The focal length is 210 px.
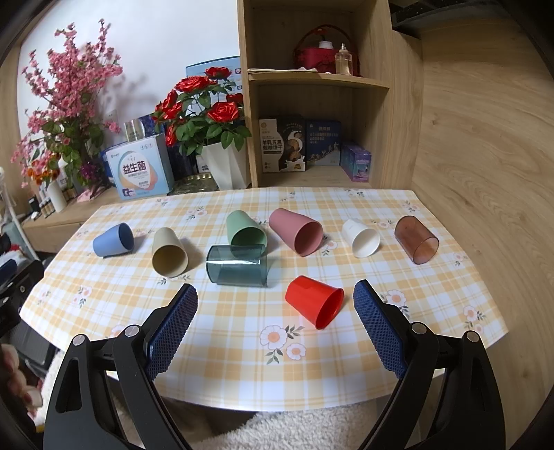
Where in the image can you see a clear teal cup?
(237,265)

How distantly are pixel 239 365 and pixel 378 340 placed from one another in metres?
0.231

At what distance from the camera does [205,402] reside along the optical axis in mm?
196

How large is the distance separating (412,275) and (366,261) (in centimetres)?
10.1

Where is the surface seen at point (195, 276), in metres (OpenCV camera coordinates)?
(-0.147, 0.087, 0.381)

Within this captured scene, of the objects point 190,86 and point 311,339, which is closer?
point 311,339

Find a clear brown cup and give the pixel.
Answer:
[417, 239]

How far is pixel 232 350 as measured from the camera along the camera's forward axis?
26.2cm

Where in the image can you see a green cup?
(246, 233)

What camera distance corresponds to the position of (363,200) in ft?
1.941

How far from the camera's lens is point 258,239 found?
42.3 centimetres

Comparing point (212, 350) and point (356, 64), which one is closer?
point (212, 350)

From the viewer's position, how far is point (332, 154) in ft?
2.840

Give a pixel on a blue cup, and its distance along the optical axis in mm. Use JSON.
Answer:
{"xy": [113, 240], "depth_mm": 398}

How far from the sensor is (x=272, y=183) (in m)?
0.759

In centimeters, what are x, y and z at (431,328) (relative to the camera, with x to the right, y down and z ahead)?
(25.5, 15.9, 24.7)

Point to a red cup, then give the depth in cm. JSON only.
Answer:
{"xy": [314, 300], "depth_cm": 26.3}

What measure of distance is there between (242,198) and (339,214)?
0.283 m

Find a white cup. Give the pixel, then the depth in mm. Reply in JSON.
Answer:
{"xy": [361, 238], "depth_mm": 405}

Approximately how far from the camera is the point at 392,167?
606mm

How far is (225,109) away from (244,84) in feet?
0.307

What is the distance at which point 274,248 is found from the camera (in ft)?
1.437

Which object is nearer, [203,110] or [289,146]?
[203,110]
